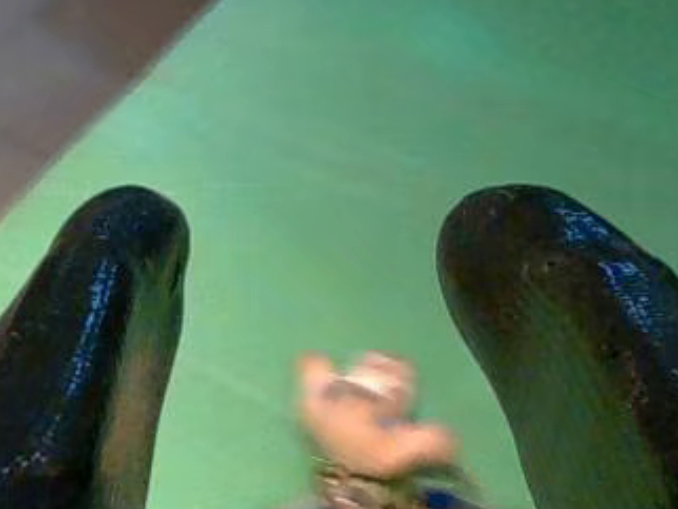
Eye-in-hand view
1. From the camera, how far is the keys at pixel (369, 489)?
About 26.4 cm.
2. How far is the surface at (445, 253) from where the picture was taken?
About 10.7 cm.
3. Which is the more distant of the surface at (489, 11) and the surface at (655, 358)?
The surface at (489, 11).
4. Work out how far the keys at pixel (369, 489) is from the surface at (445, 253).
About 17.2 cm.
5. depth from camera for the surface at (504, 390)
About 9.7 cm.
